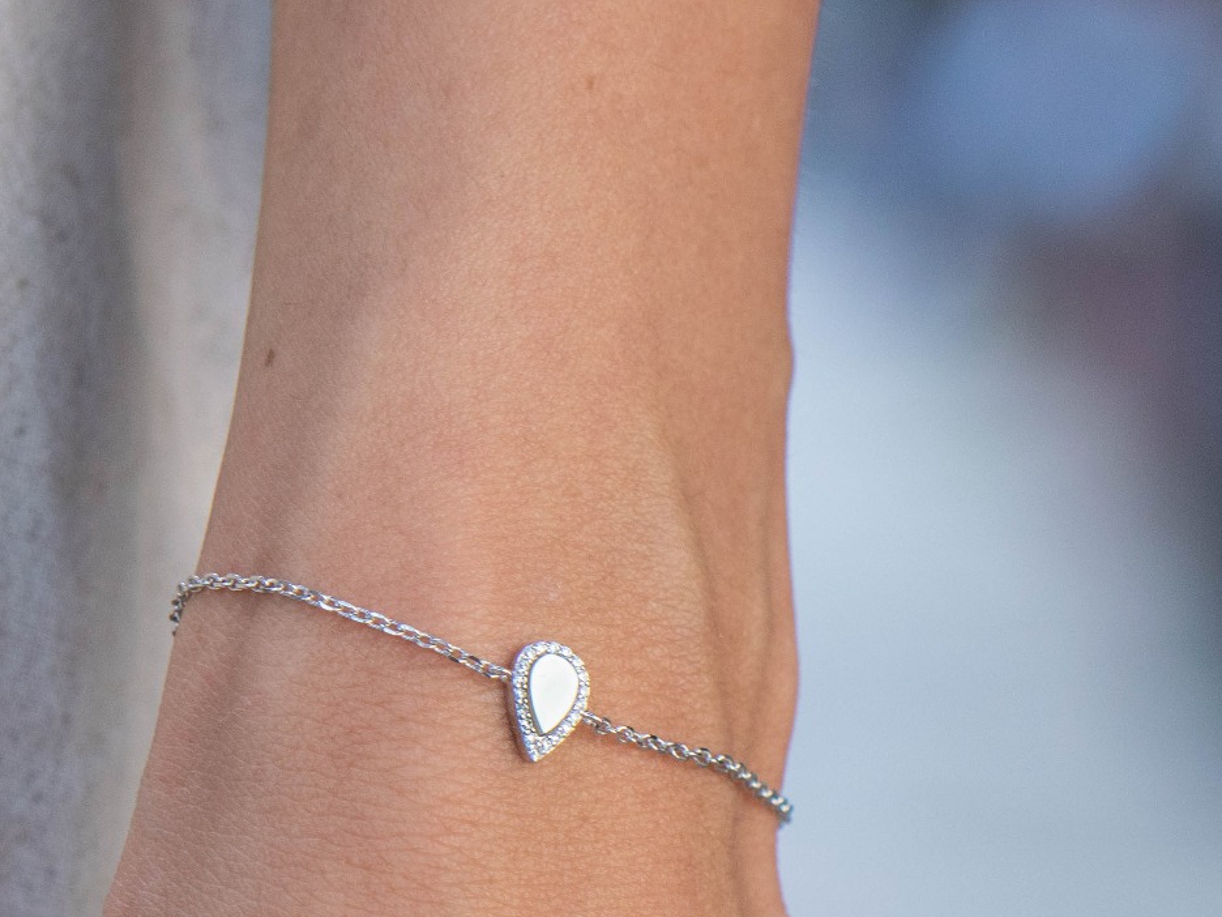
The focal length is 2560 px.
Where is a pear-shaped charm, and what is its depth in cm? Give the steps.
Position in the image: (547, 695)
Edges: (538, 758), (554, 640)
Apparent size = √((554 - 538)² + (758 - 640)²) = 119 px
Physical size ≈ 1.1 cm
Distance from the camera = focal length · physical size / apparent size = 2560 · 1.1 / 119 = 23.7 cm
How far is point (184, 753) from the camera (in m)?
0.240
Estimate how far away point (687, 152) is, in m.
0.256
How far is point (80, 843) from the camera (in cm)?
30.6
